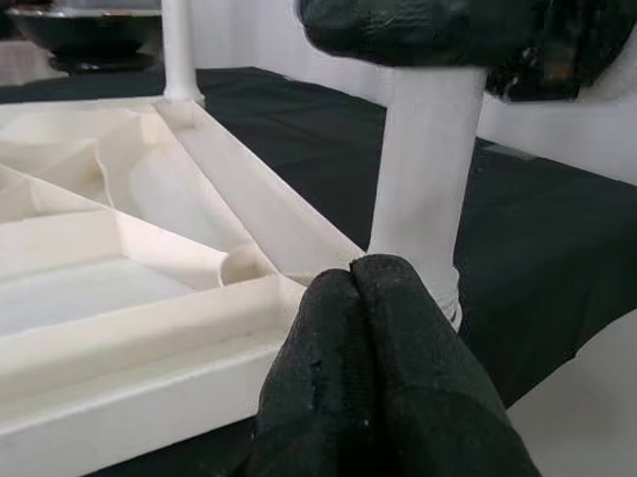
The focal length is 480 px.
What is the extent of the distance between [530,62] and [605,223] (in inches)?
11.10

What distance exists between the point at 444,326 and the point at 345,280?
2.1 centimetres

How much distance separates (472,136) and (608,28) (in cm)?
4.7

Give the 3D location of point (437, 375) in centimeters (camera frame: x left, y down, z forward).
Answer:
(-1.6, 1.8, 6.3)

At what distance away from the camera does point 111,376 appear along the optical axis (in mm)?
162

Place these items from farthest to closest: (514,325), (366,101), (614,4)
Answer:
(366,101) > (514,325) > (614,4)

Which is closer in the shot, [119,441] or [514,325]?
[119,441]

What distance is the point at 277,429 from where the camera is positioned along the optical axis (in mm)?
62

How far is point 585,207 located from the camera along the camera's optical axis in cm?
39.5

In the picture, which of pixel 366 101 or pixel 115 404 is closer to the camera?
pixel 115 404

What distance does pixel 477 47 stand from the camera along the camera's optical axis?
132 mm

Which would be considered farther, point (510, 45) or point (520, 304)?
point (520, 304)

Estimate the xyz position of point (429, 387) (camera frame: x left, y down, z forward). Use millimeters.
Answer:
(-14, 19, 62)

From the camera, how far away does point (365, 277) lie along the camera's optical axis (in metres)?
0.086

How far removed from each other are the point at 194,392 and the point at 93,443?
0.108ft

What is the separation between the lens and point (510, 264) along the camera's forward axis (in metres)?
0.303

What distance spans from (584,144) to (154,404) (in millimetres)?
485

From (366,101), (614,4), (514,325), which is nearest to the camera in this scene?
(614,4)

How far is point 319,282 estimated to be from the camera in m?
0.087

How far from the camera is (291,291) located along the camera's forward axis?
0.176 meters

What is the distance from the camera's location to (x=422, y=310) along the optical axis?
0.074m

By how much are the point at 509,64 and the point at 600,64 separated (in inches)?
1.04

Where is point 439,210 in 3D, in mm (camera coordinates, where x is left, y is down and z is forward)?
(-44, -10, 173)
